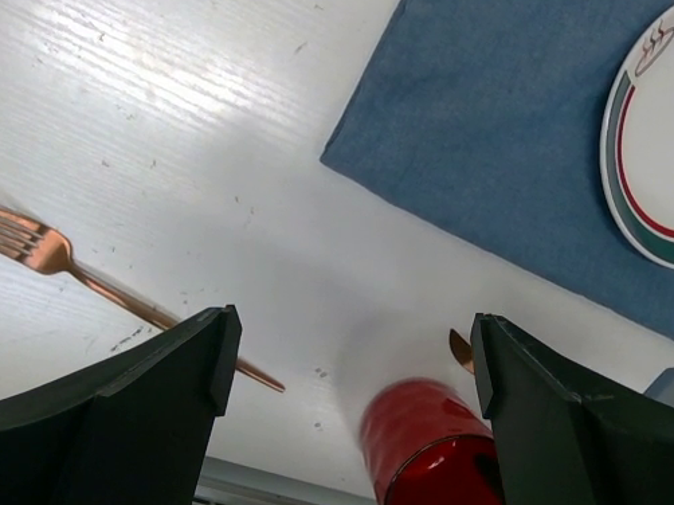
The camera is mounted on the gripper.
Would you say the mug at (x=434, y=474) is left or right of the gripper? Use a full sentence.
To bring the tool in line with the mug at (x=434, y=474), nudge it right.

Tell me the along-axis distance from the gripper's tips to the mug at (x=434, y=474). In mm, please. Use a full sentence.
Only counting the approach direction, the mug at (x=434, y=474) is forward of the fingertip plane by 40 millimeters.

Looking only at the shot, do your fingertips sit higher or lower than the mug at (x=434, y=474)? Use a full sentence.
The fingertips are higher in the shot.

